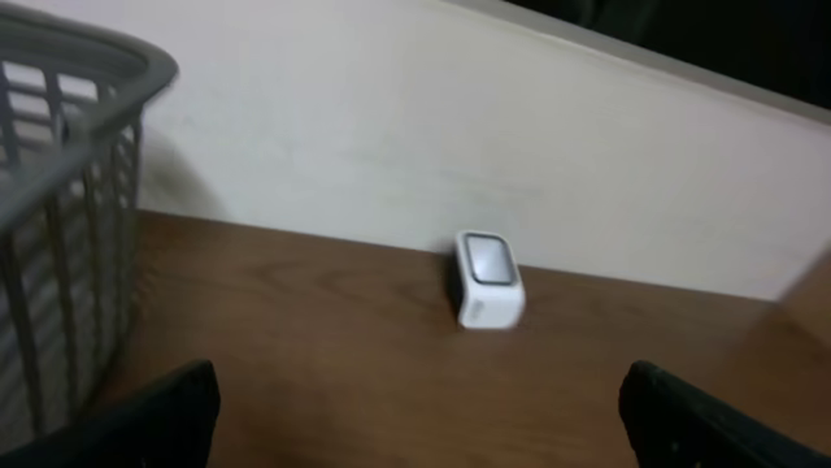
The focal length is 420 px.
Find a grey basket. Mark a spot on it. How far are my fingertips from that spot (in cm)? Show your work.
Where the fingertips would meet: at (414, 384), depth ≈ 9.5 cm
Grey basket: at (82, 77), depth ≈ 33.0 cm
Forward = object depth - fingertip depth = 33.0 - 9.5 = 23.5 cm
Right of the fingertips ≈ -26.6 cm
Down from the fingertips ≈ -15.8 cm
Total distance = sqrt(forward^2 + right^2 + down^2) = sqrt(23.5^2 + (-26.6)^2 + (-15.8)^2) = 38.9 cm
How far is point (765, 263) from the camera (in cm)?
86.4
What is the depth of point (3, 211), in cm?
18.3
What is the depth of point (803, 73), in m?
0.711
